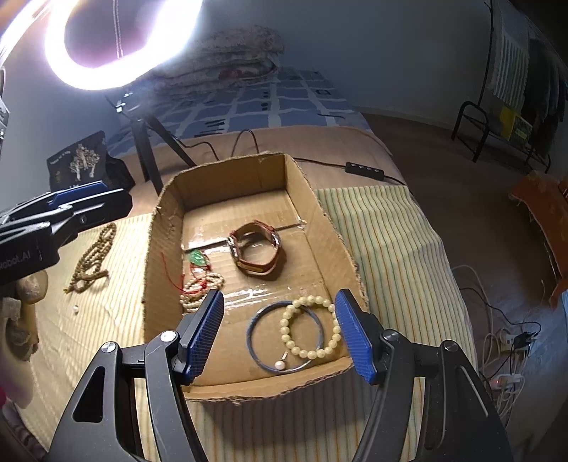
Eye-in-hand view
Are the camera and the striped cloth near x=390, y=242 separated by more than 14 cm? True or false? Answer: true
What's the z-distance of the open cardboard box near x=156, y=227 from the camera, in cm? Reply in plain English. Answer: I'd estimate 21.6 cm.
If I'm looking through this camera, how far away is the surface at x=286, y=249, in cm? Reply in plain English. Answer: About 25.2 cm.
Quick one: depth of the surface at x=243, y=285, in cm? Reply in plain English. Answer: I'd say 22.6 cm.
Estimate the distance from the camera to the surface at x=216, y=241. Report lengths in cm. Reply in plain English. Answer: Around 26.1 cm.
